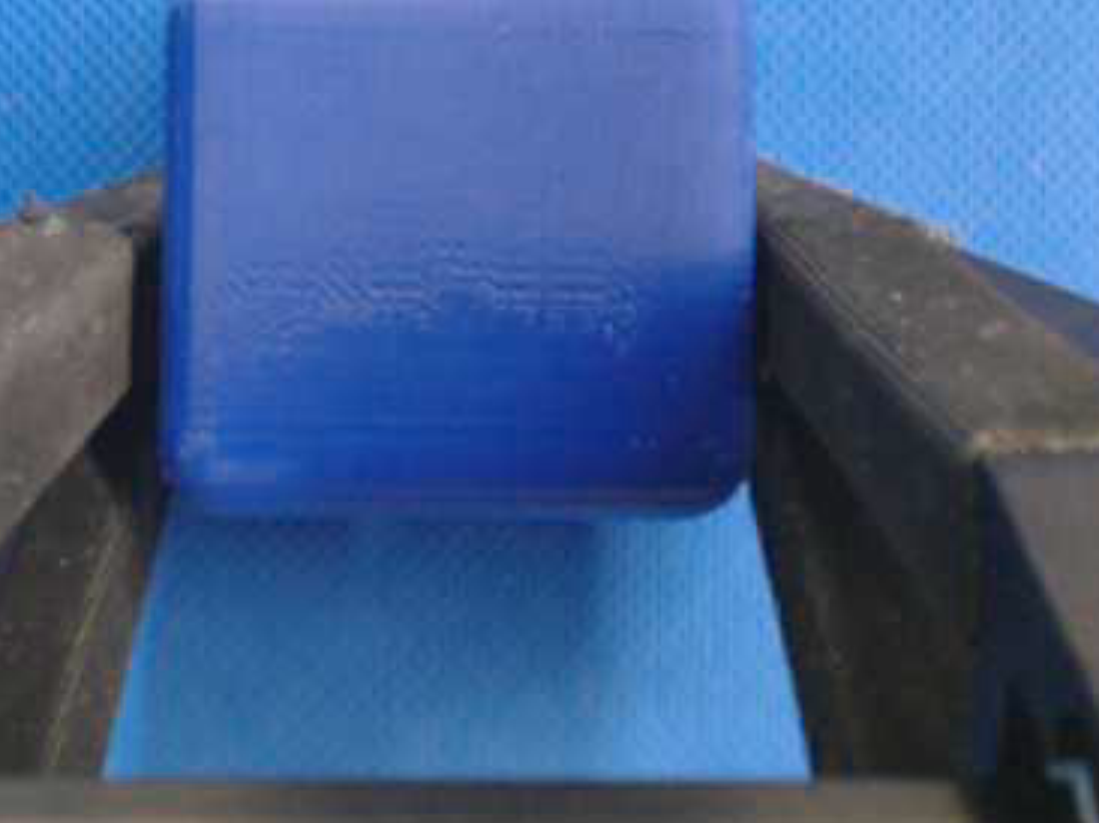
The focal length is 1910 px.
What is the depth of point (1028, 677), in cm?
9.1
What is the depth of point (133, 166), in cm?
17.6
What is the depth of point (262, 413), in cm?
13.2
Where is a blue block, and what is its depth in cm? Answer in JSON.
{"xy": [457, 247], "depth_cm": 13.3}
